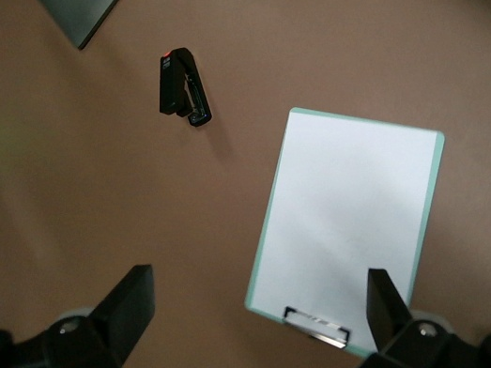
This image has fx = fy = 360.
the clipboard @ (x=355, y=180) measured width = 220 millimetres
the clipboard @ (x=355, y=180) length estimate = 307 millimetres
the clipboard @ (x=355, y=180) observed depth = 506 millimetres
